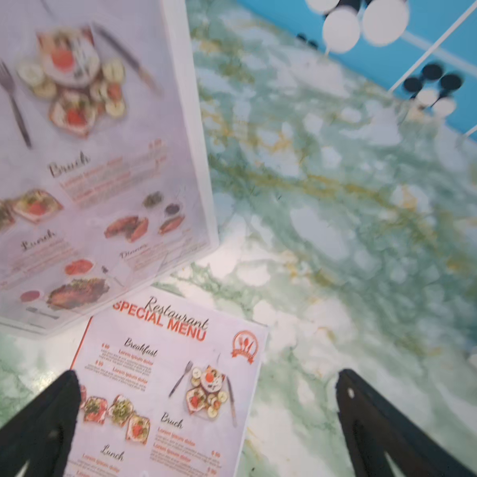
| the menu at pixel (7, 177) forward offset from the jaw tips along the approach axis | 3in |
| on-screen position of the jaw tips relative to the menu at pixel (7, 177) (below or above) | below |
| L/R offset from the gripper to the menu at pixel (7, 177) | 4in to the left |
